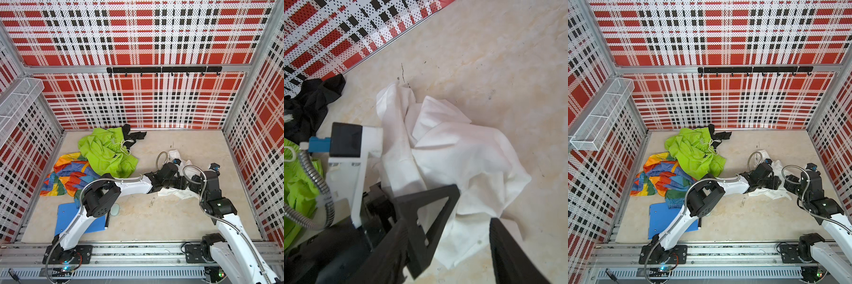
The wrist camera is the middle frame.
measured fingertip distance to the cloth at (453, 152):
7.8 centimetres
